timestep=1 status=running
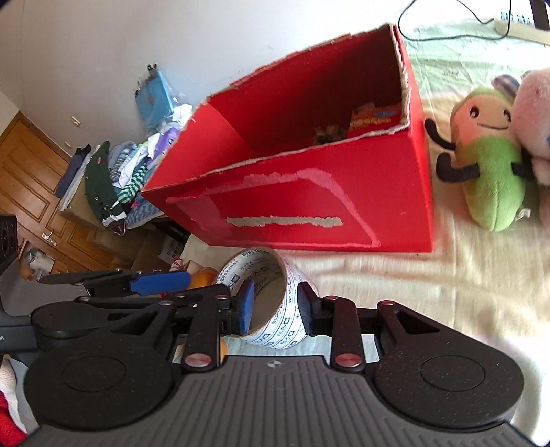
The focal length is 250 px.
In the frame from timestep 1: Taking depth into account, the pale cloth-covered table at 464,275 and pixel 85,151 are 59.7 inches apart.
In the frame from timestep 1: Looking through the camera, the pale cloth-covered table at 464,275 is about 6.3 inches away.
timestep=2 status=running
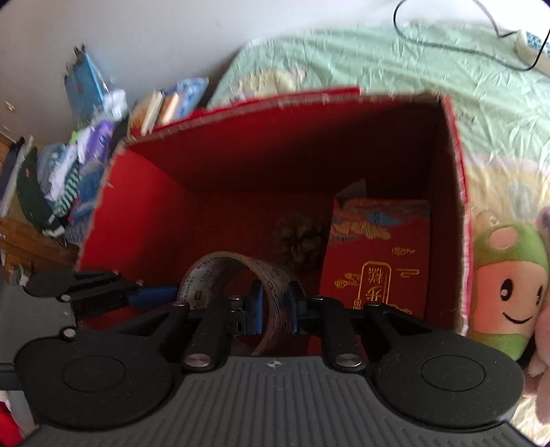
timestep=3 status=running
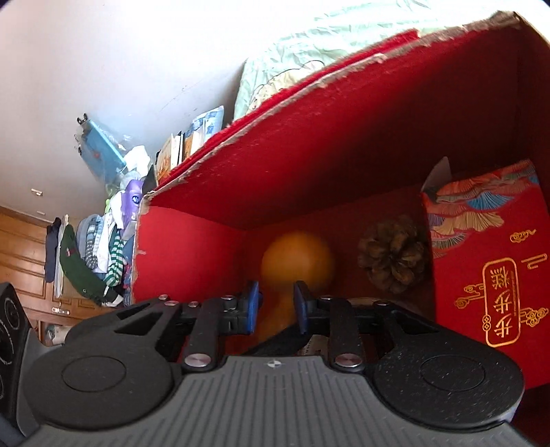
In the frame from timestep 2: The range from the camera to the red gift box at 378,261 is 6.9 inches.
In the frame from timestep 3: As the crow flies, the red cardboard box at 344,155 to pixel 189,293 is 7.3 inches.
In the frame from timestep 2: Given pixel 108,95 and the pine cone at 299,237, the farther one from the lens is pixel 108,95.
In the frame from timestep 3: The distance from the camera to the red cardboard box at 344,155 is 6.0 inches.
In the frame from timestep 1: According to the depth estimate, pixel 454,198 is 7.7 inches from the camera.
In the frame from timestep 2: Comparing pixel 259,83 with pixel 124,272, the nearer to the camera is pixel 124,272.
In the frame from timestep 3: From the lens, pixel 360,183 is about 7.3 inches away.
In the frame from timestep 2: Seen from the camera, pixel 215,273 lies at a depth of 6.7 inches.
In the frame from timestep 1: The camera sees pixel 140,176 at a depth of 30.6 inches.
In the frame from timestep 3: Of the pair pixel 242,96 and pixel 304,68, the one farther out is pixel 242,96.
